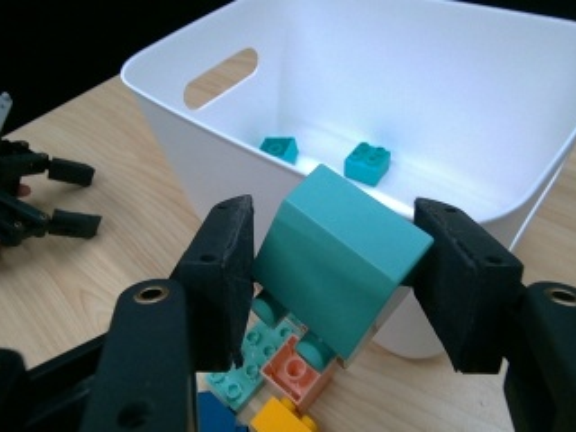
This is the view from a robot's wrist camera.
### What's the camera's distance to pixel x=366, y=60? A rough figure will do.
0.32 m

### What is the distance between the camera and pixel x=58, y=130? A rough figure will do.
0.51 m

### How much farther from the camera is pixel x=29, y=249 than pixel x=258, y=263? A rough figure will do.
0.28 m

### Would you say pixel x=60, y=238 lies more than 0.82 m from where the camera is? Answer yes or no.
No

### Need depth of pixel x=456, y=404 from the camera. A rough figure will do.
0.23 m

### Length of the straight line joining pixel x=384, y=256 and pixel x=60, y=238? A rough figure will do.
0.38 m

